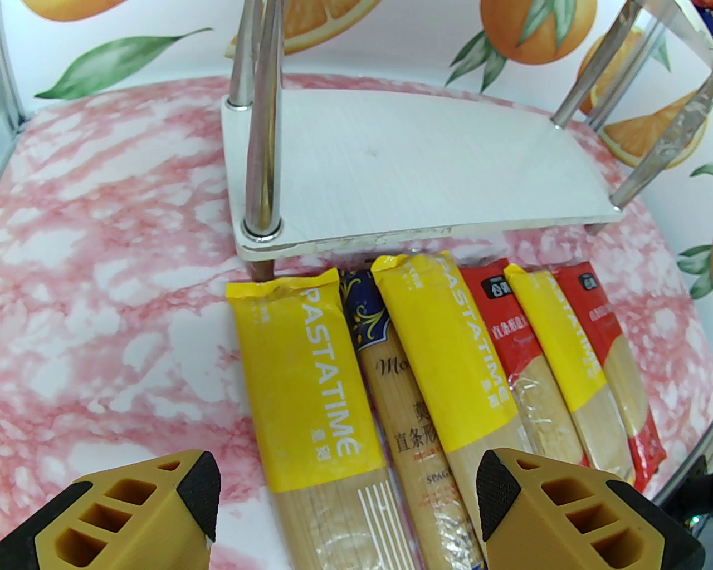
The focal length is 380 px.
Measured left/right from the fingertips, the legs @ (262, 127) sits 0.031 meters left.
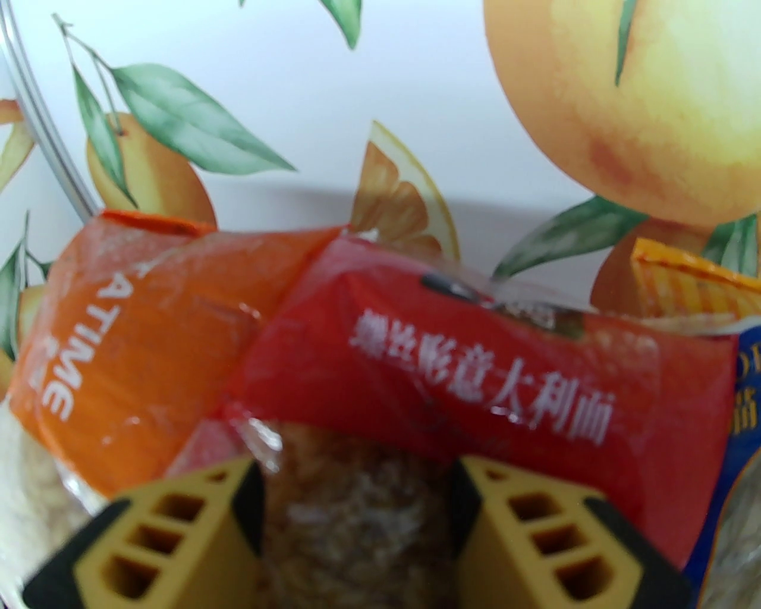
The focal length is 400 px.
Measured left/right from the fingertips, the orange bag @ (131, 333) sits 0.088 meters left.
